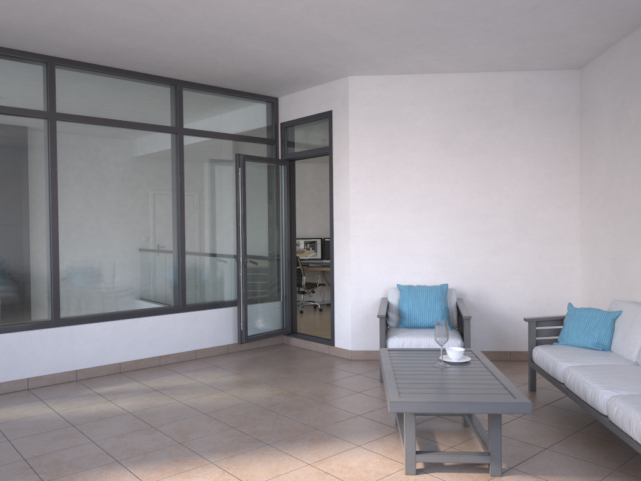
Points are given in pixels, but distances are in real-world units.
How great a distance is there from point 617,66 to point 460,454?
359 cm

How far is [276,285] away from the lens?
20.8 feet

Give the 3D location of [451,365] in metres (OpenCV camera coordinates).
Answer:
(0.83, 0.80, 3.55)

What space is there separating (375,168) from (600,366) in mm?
2826

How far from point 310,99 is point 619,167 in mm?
3140

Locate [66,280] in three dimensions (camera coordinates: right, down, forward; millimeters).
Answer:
(-2295, 359, 5019)

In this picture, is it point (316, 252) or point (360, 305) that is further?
point (316, 252)

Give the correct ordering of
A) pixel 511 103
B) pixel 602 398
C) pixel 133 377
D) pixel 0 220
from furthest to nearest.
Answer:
pixel 511 103
pixel 133 377
pixel 0 220
pixel 602 398

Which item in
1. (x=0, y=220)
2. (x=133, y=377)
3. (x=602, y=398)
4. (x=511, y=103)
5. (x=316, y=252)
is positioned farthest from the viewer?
(x=316, y=252)

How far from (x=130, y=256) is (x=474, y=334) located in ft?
11.5

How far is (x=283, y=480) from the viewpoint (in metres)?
2.98

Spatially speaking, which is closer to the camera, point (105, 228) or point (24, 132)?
point (24, 132)

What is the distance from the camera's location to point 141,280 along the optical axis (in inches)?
216

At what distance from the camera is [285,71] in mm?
5441

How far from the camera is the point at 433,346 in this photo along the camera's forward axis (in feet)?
15.7

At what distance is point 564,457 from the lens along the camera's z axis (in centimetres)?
324

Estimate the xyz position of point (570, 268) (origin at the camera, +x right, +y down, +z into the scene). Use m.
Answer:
(2.49, 0.28, 5.54)

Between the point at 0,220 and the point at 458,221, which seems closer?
the point at 0,220

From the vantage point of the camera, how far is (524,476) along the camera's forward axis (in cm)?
299

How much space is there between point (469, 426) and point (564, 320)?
1.33 meters

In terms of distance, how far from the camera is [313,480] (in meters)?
2.97

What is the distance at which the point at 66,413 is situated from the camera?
13.5ft

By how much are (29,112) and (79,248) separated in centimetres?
125
